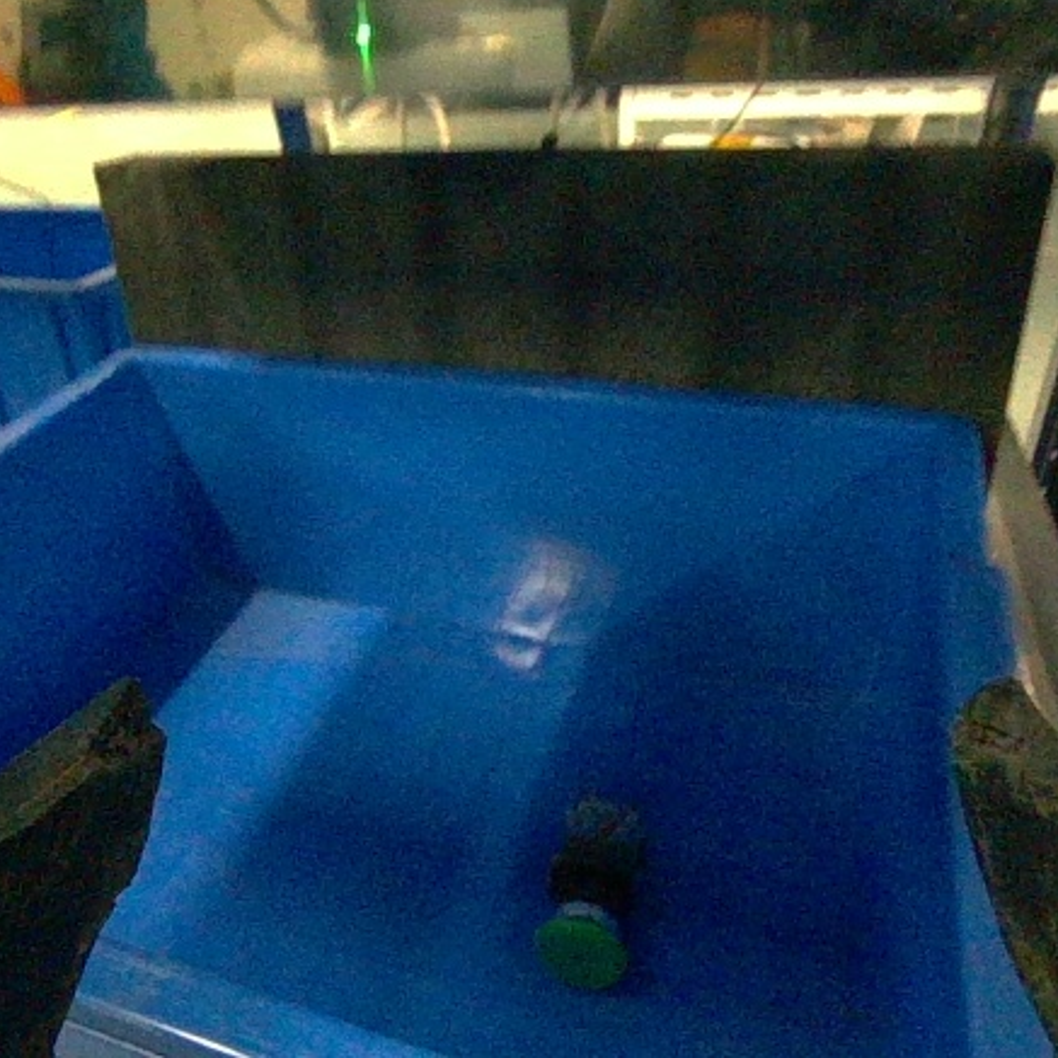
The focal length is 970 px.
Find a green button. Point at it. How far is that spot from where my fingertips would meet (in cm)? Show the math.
Where the fingertips would meet: pixel (554, 710), depth ≈ 10.1 cm
Green button: pixel (584, 955), depth ≈ 38.5 cm
Forward = object depth - fingertip depth = 38.5 - 10.1 = 28.4 cm
Right of the fingertips ≈ 3.7 cm
Down from the fingertips ≈ 16.3 cm
Total distance = √(forward² + right² + down²) = √(28.4² + 3.7² + 16.3²) = 33.0 cm
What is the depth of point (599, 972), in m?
0.384
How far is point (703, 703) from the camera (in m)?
0.518
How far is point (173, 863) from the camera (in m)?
0.469
